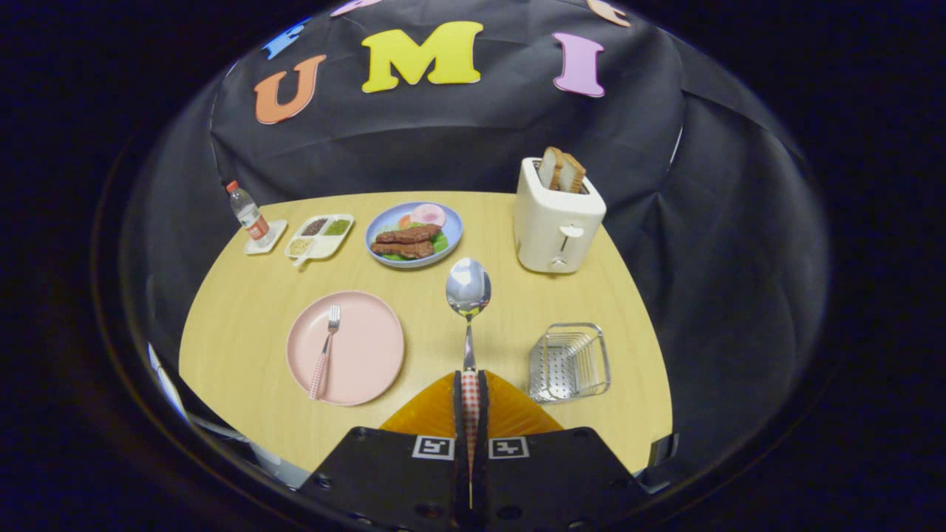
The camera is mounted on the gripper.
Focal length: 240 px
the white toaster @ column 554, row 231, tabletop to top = 17 cm.
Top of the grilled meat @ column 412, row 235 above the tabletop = 5 cm.
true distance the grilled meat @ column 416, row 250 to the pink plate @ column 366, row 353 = 22 cm.
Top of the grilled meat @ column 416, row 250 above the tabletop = 4 cm.
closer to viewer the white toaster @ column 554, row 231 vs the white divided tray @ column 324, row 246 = The white toaster.
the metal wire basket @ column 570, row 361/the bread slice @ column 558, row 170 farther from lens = The bread slice.
